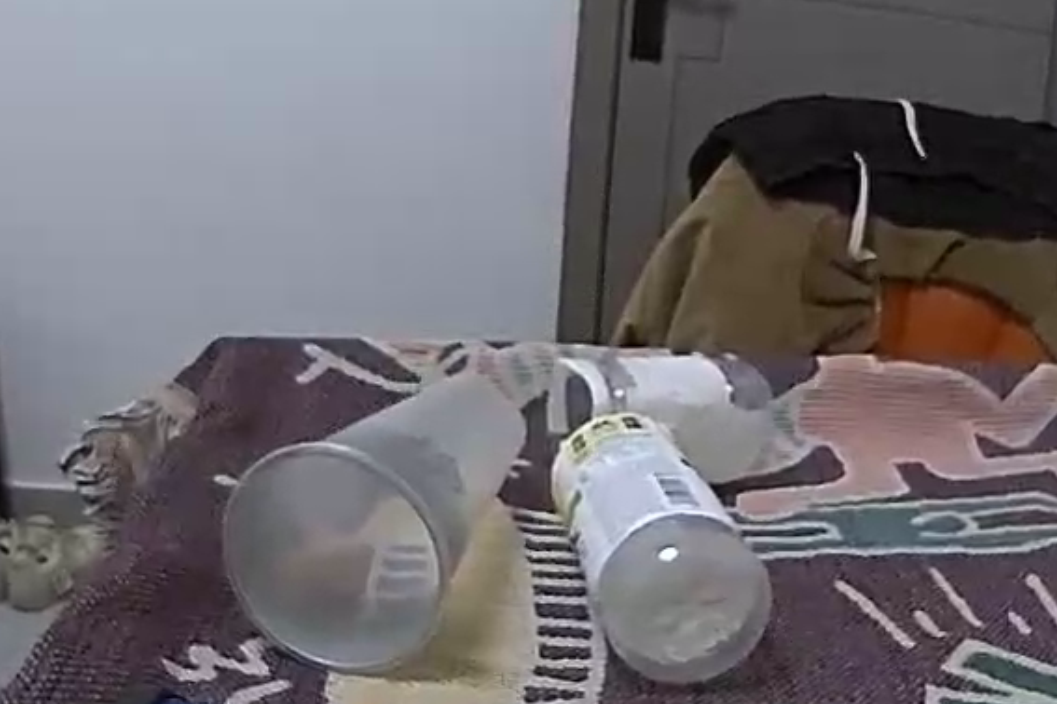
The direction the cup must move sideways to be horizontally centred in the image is right.
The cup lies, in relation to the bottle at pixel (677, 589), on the left side of it in the image.
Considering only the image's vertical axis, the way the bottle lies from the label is down.
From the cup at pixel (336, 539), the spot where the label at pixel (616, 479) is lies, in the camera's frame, 10 centimeters right, 2 centimeters up and 6 centimeters forward.
